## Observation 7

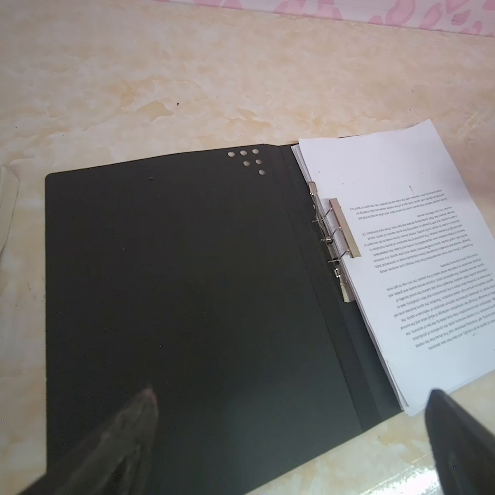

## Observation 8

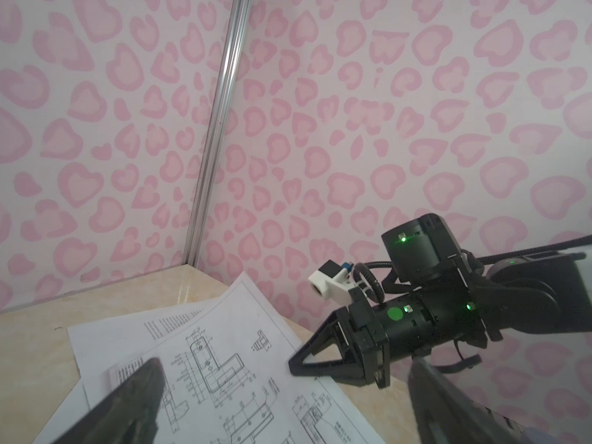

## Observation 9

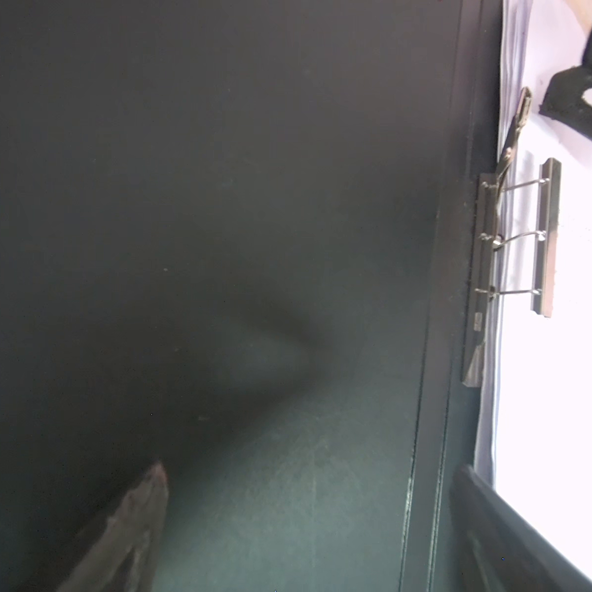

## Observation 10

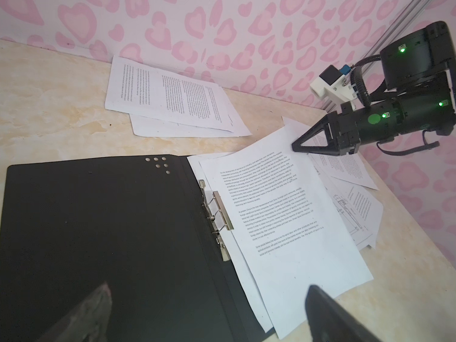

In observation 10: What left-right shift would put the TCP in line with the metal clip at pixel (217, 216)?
The sideways correction needed to align the end effector with the metal clip at pixel (217, 216) is 0.021 m to the right.
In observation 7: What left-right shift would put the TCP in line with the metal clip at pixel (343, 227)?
In the left-right direction, the metal clip at pixel (343, 227) is displaced from the claw by 0.062 m to the right.
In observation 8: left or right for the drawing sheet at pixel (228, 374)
Relative to my fingers, the drawing sheet at pixel (228, 374) is on my left.
